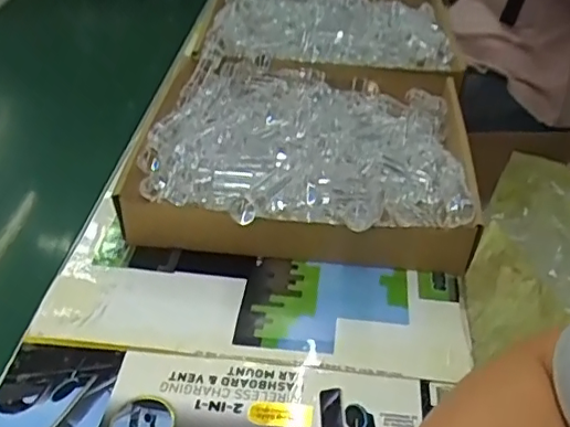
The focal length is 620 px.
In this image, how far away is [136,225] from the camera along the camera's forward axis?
0.529 m

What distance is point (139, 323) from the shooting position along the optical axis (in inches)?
18.84

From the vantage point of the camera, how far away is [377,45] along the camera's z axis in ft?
2.495

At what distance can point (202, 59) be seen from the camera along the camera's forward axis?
2.305 ft

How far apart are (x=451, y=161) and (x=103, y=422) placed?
36.6cm

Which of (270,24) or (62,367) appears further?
(270,24)

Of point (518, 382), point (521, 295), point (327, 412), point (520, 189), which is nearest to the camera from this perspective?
point (518, 382)

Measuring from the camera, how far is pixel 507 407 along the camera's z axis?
361 mm

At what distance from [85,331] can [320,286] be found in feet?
0.626

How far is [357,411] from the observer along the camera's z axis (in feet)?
1.401

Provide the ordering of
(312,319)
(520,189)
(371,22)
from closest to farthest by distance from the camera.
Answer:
1. (312,319)
2. (371,22)
3. (520,189)

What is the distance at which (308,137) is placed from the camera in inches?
23.66

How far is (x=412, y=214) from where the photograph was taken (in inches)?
20.58

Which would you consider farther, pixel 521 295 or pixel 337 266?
pixel 521 295

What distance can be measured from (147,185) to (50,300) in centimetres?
12.6

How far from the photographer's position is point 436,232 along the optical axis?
494mm

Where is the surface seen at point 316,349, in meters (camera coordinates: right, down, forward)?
(0.024, 0.103, 0.465)

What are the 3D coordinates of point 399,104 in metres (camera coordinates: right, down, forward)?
(0.125, -0.120, 0.679)

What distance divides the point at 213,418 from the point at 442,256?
9.00 inches

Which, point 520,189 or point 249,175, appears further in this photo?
point 520,189

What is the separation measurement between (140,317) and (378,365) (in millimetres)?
187

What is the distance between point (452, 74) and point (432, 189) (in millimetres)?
229

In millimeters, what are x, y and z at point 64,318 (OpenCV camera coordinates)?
(-169, 81, 479)
